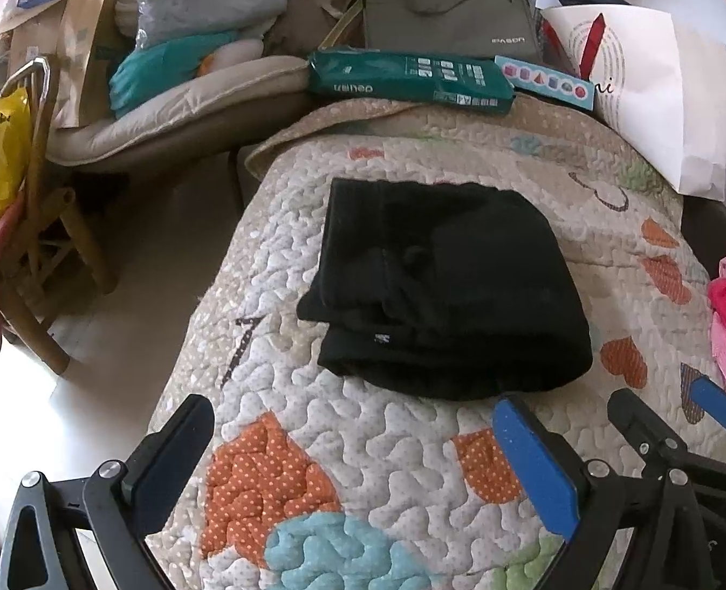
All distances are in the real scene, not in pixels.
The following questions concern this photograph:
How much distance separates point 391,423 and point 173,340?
0.571 metres

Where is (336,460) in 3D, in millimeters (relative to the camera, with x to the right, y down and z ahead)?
(-15, 97, 178)

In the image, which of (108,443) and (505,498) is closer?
(505,498)

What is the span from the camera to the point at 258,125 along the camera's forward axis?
1.479 ft

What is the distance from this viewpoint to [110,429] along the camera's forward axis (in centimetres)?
46.0

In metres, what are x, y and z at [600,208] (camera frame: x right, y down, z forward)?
(0.344, -0.125, 0.378)

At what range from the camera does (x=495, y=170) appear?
1.335 ft

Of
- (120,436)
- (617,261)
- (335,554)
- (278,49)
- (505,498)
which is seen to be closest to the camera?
(335,554)

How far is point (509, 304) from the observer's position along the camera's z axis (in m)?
0.184

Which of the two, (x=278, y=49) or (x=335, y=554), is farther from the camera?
(x=278, y=49)

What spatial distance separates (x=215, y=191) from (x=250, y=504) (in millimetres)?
987

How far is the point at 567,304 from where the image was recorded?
0.188 metres

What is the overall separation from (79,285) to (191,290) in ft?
1.284

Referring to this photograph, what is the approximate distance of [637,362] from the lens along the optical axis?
0.235 metres

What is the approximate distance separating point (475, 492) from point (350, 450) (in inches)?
3.23

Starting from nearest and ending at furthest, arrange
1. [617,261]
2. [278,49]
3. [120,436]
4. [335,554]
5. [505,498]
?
1. [335,554]
2. [505,498]
3. [617,261]
4. [120,436]
5. [278,49]

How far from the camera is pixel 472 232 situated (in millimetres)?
240

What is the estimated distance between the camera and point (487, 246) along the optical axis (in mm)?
228

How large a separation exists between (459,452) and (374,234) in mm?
154

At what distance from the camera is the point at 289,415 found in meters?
0.195

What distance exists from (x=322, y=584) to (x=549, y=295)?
222 millimetres

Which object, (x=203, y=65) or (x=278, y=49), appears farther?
(x=278, y=49)

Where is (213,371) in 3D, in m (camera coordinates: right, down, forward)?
(-0.111, 0.057, 0.226)
